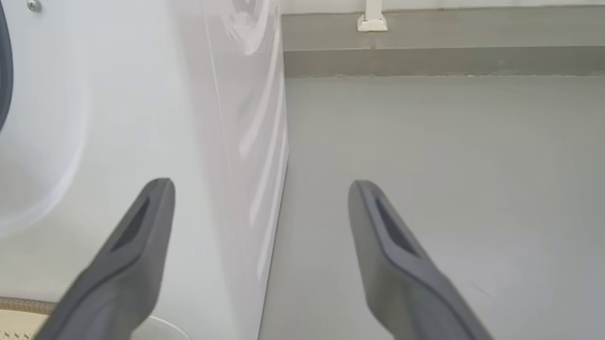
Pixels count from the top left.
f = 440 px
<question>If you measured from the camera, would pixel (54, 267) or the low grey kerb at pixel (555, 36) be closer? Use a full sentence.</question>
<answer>For pixel (54, 267) versus the low grey kerb at pixel (555, 36), closer to the camera is pixel (54, 267).</answer>
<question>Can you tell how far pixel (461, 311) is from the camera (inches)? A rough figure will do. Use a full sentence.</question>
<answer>Seen from the camera, pixel (461, 311) lies at a depth of 3 in.</answer>
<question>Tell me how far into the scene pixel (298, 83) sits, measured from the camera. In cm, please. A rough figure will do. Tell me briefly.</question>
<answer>The z-distance from the camera to pixel (298, 83) is 115 cm.</answer>
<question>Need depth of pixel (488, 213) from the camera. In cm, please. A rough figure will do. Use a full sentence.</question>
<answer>Relative to the camera, pixel (488, 213) sits at a depth of 75 cm.</answer>
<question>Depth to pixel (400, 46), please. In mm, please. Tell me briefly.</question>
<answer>Pixel (400, 46) appears at a camera distance of 1125 mm.</answer>
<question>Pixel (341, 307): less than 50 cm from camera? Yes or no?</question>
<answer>No.</answer>
